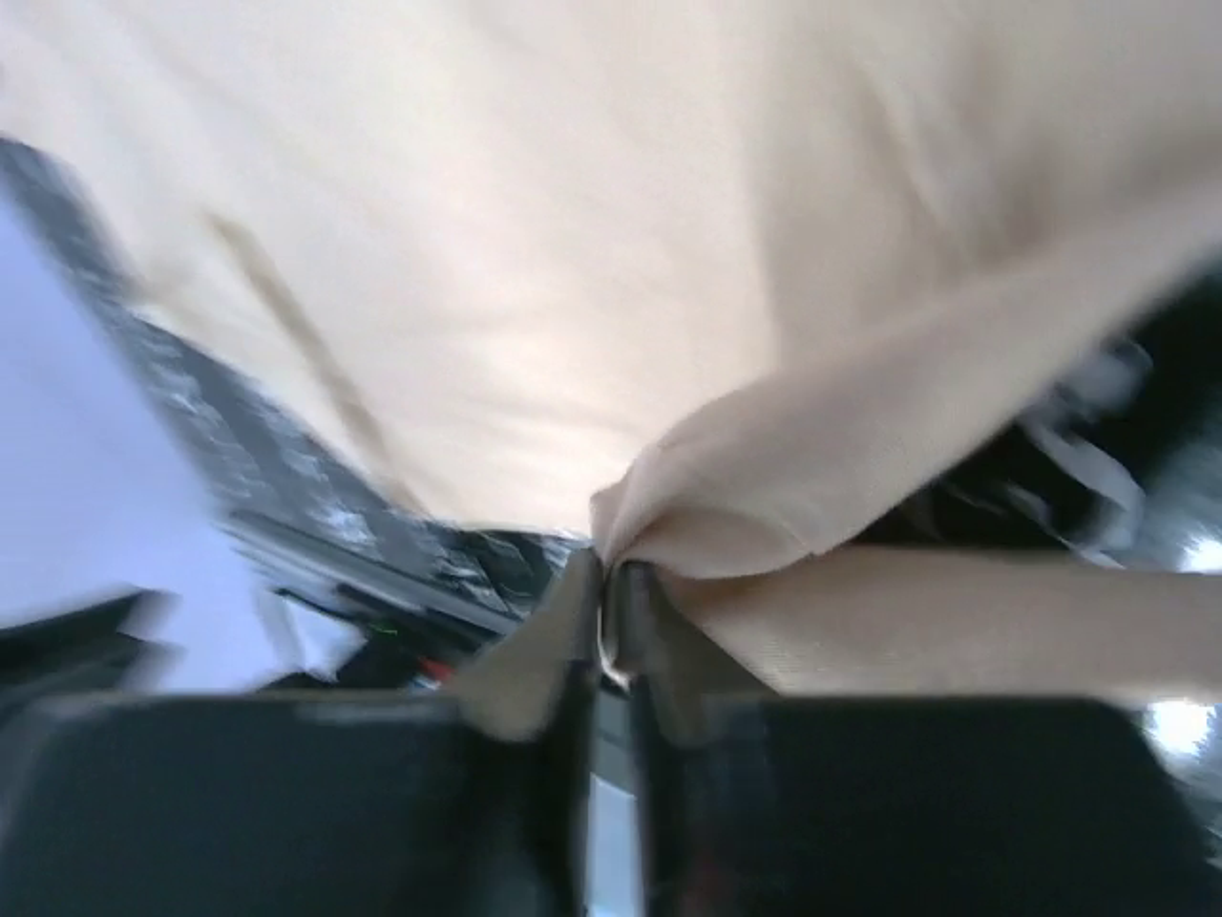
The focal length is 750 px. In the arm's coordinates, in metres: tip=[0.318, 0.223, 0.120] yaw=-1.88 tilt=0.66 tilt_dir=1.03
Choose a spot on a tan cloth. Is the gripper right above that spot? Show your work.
Tan cloth: at (493, 234)
Going straight down, the gripper lands at: (691, 481)
Offset right in the image ≈ -0.130 m
Offset up in the image ≈ -0.003 m
Image right, in the arm's axes = (cos(yaw), sin(yaw)) = (cos(-1.88), sin(-1.88)) = (-0.304, -0.953)
Image up, in the arm's axes = (-sin(yaw), cos(yaw)) = (0.953, -0.304)
Move = offset right × image right + offset up × image up = -0.130 × (-0.304, -0.953) + (-0.003) × (0.953, -0.304) = (0.037, 0.125) m
Goal = tip + move = (0.318, 0.223) + (0.037, 0.125) = (0.355, 0.348) m
Length of the move = √(0.037² + 0.125²) = 0.130 m
Lined up (within 0.02 m)? 0.130 ≥ 0.02, so no
